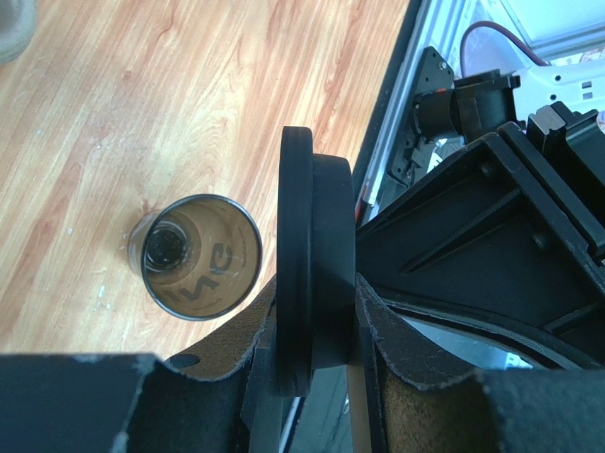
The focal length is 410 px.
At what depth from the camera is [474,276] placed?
0.129 metres

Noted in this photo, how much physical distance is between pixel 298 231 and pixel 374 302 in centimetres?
2.8

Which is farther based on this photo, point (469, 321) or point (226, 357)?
point (469, 321)

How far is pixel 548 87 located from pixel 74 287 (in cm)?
47.3

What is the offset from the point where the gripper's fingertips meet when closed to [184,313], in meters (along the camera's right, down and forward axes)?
(-0.086, 0.039, 0.134)

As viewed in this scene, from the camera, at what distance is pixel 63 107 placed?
314 millimetres

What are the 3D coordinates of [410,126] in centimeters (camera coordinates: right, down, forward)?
(14.6, -13.4, 54.5)

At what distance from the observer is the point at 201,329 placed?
15.36 inches

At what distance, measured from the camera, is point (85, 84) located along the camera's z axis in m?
0.322

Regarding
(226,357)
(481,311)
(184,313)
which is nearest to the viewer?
(226,357)

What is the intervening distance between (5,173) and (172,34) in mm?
175

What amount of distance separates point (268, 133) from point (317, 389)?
0.975ft

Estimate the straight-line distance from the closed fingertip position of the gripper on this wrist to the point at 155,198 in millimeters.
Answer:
252

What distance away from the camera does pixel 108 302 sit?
0.339 m

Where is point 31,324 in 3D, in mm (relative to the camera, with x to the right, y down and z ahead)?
(-201, 73, 308)

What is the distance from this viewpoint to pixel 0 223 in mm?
294

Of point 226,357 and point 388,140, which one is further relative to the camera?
point 388,140

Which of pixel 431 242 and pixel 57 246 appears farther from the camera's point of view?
pixel 57 246

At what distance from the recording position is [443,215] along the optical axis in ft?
0.456

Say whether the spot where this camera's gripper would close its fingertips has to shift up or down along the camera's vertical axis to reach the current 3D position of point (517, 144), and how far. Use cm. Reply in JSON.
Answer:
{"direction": "up", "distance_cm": 4.6}

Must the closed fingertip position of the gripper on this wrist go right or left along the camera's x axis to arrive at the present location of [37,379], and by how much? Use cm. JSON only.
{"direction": "left", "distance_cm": 2.6}

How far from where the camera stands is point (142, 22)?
34.5 centimetres

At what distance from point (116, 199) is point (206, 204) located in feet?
0.271

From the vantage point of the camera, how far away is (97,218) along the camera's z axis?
33.2 centimetres

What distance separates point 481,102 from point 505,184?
36.3cm

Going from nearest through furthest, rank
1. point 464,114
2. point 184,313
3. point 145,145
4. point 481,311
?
point 481,311 → point 184,313 → point 145,145 → point 464,114

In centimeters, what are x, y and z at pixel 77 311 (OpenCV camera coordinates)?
(-17.6, 6.7, 32.6)
